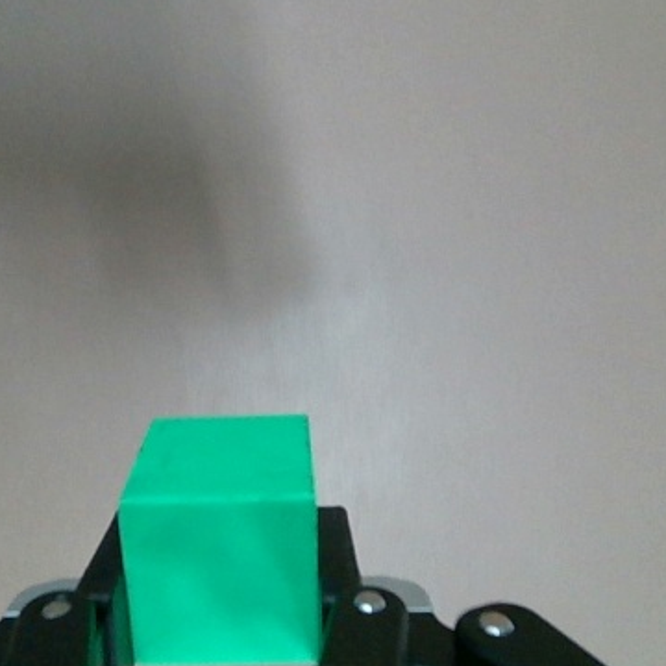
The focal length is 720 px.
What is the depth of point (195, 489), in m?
0.126
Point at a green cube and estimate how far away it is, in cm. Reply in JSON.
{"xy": [219, 520], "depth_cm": 12.3}
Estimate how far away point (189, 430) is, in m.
0.154
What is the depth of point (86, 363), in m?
0.313
